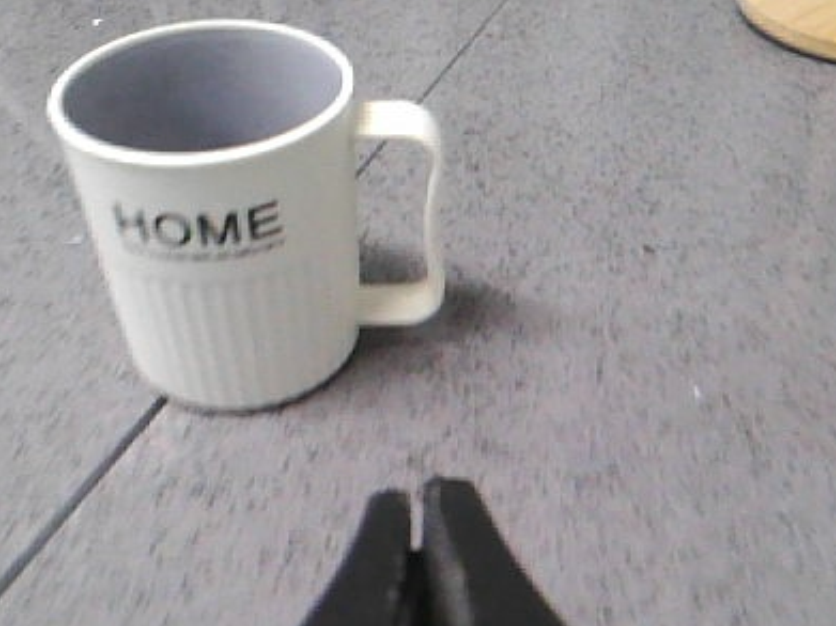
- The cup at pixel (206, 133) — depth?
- Maybe 332 millimeters.
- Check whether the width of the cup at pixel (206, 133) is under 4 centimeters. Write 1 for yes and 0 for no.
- 0
